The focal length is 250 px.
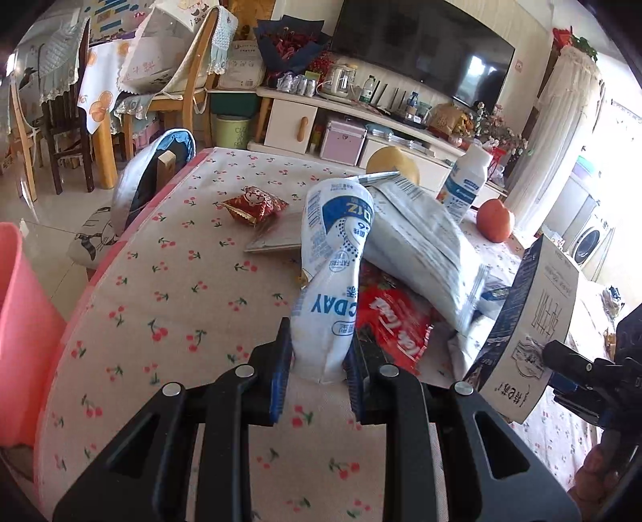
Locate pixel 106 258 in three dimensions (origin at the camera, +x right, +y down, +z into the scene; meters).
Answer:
(-0.187, -0.003, 0.160)

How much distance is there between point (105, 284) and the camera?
0.142m

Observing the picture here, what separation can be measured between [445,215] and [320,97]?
128.8 cm

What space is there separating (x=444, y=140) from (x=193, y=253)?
1626mm

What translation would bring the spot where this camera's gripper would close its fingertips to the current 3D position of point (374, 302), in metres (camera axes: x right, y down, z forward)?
(0.039, -0.008, 0.032)

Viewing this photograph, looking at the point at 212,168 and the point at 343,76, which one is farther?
the point at 343,76

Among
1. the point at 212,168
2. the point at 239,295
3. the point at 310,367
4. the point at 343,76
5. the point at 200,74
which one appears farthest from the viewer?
the point at 343,76

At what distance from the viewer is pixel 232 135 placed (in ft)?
4.132

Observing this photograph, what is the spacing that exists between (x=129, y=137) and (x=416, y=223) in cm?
150.8

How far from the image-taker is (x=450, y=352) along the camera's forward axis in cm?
17.6

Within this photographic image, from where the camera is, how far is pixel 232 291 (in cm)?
17.6

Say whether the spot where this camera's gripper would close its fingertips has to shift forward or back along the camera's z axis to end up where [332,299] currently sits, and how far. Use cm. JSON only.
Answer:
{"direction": "back", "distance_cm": 4.7}

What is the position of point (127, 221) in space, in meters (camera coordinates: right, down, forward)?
(-0.280, -0.060, 0.281)

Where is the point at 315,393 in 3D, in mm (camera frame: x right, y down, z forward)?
(-1, 81, 137)

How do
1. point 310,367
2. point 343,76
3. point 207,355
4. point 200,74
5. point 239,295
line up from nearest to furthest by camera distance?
point 310,367, point 207,355, point 239,295, point 200,74, point 343,76

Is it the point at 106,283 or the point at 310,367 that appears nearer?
the point at 310,367

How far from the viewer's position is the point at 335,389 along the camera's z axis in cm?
14.1

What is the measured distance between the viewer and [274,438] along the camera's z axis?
11.1 centimetres

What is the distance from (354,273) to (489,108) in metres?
2.008

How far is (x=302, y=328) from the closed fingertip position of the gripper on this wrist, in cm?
4.7

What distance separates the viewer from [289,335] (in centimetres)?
9.2

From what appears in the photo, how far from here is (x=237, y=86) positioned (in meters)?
1.104

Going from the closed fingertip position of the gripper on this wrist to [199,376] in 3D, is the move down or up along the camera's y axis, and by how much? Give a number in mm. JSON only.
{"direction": "down", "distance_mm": 34}

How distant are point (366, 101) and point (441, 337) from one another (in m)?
1.526

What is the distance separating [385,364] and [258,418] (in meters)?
0.048

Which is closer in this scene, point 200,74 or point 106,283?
point 106,283

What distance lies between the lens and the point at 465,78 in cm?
108.5
